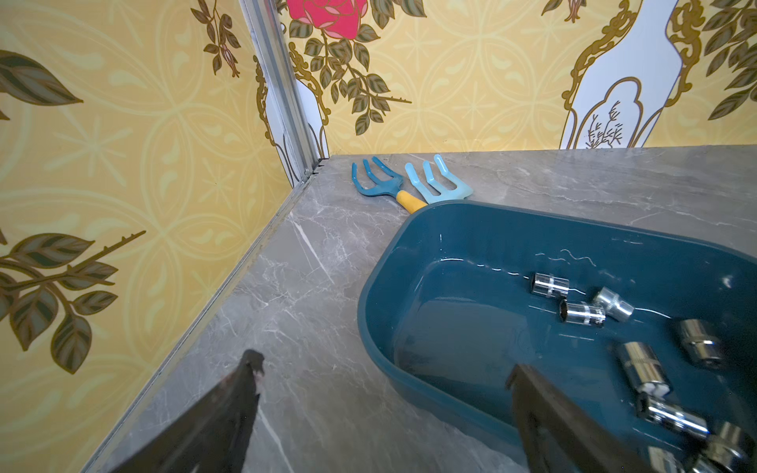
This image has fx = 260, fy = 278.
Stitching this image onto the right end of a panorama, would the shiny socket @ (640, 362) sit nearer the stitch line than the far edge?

no

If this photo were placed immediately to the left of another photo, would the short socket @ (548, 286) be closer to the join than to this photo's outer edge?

yes

